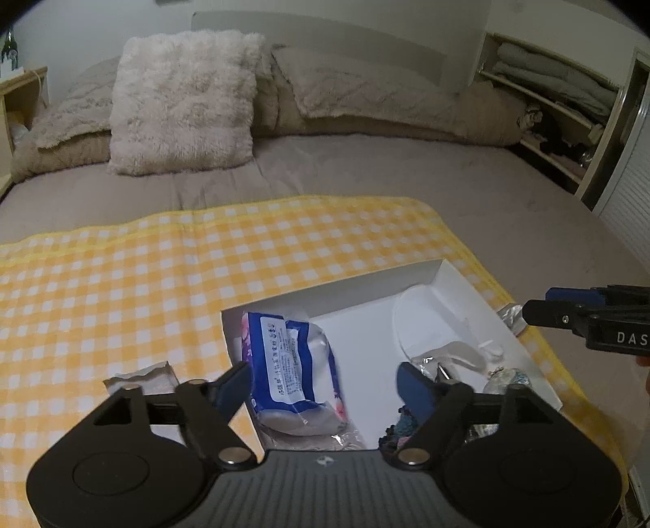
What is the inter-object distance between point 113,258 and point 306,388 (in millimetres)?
355

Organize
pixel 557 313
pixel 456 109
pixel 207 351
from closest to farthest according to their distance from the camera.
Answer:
1. pixel 557 313
2. pixel 207 351
3. pixel 456 109

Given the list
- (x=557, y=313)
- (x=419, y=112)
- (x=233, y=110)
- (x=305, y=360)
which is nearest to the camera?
(x=557, y=313)

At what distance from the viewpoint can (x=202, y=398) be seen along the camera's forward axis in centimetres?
8.5

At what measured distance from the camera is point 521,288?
492mm

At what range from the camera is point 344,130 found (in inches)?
33.40

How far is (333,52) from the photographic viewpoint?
882 millimetres

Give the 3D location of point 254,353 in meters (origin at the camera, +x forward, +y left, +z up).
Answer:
(0.260, 0.062, -0.050)

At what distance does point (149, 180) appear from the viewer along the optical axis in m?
0.55

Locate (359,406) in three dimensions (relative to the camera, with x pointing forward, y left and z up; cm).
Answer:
(29.9, -3.6, -11.4)

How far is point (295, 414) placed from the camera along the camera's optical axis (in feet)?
0.75

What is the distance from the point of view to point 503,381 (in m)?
0.29

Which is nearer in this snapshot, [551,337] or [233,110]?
[551,337]

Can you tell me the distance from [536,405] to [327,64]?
1055 mm

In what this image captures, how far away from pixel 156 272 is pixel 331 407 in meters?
0.30

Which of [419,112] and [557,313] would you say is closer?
[557,313]

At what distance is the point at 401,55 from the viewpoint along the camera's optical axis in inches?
39.89

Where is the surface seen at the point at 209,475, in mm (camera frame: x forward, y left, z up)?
(54, 25, -39)

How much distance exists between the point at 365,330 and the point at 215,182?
43.5cm

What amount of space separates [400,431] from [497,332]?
206mm

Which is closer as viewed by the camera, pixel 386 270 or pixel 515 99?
pixel 386 270

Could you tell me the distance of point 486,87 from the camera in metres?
1.09

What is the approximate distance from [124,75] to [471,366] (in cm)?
89.0
